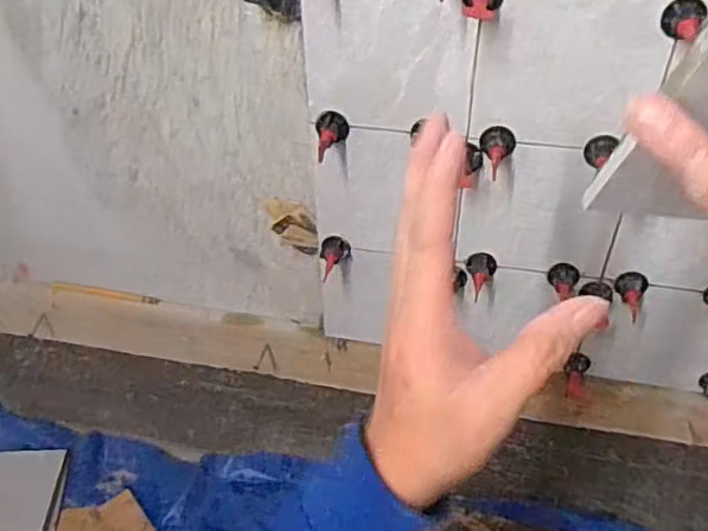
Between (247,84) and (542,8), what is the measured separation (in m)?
0.283

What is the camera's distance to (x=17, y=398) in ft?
3.800

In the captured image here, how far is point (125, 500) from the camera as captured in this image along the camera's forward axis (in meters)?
1.103

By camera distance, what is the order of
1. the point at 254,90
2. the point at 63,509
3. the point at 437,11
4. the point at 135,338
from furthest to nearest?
1. the point at 63,509
2. the point at 135,338
3. the point at 254,90
4. the point at 437,11

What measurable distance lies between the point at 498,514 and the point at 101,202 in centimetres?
73.7

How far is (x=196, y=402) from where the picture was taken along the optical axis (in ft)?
3.533

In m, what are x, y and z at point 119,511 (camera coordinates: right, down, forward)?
(-0.387, 0.405, 1.093)

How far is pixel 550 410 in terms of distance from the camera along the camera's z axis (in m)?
0.858

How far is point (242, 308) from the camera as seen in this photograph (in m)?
0.877

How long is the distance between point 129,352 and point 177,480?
264 millimetres

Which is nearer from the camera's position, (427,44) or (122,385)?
(427,44)

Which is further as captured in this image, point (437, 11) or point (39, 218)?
point (39, 218)

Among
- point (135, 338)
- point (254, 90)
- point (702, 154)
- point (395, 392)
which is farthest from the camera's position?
point (135, 338)

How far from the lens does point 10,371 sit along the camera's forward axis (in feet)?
3.631

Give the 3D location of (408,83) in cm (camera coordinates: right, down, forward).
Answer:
(4.8, -15.9, 60.1)

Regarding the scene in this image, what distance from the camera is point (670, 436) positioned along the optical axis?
827 millimetres

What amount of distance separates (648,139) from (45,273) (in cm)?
86.2

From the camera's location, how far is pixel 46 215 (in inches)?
33.12

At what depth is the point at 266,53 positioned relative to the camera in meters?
0.641

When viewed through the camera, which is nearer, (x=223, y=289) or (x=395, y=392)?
(x=395, y=392)

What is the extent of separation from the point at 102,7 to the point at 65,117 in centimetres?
14.7

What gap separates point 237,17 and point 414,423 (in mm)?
448

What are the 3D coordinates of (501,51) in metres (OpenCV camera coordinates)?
(0.122, -0.177, 0.571)
